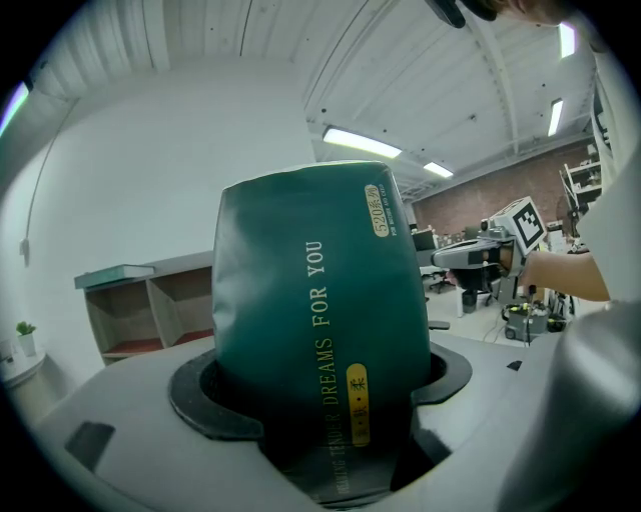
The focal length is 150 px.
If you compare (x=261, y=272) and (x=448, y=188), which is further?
(x=448, y=188)

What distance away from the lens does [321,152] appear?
7.168 feet

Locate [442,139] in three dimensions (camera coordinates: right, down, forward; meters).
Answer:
(2.184, -2.139, 1.940)

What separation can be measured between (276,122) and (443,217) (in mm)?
5151

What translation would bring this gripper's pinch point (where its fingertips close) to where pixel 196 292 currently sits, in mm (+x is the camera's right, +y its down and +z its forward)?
(-462, 81, 332)

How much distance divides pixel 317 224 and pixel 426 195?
5.672m

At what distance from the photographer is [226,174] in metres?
0.528

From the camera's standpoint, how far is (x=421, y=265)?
2.224m

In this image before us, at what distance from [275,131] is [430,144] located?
10.077 ft

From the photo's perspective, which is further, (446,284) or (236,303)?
(446,284)

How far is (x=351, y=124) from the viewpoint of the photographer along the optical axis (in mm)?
1658

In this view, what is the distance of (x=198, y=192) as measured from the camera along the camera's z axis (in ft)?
1.563

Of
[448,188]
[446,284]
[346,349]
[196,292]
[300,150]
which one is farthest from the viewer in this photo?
[448,188]

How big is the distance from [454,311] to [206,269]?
3.051 meters

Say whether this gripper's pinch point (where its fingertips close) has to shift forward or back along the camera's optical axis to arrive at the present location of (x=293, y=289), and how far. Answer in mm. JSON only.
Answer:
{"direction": "back", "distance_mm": 29}

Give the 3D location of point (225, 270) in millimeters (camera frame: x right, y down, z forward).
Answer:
(-62, 10, 86)

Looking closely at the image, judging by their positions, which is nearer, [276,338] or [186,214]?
[276,338]

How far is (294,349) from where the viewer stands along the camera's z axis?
0.232 ft

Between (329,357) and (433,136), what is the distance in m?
3.403

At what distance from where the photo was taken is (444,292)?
107.90 inches

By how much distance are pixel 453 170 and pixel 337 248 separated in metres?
5.235

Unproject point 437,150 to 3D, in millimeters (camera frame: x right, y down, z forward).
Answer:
(2327, -2153, 2293)

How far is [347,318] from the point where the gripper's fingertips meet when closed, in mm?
40

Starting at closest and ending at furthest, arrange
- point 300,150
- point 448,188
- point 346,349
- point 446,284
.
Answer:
point 346,349, point 300,150, point 446,284, point 448,188

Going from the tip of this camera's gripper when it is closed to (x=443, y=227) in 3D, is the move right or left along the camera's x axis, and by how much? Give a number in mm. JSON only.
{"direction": "right", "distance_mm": 3712}

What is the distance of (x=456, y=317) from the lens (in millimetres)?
1751

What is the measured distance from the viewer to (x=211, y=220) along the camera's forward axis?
1.622ft
